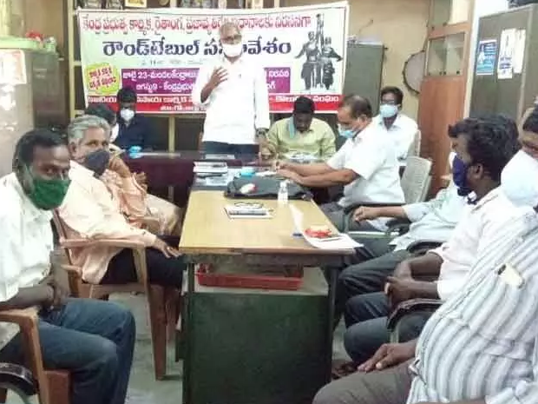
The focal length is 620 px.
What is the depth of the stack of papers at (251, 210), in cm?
280.9
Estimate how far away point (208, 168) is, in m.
4.11
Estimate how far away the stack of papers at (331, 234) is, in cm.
225.0
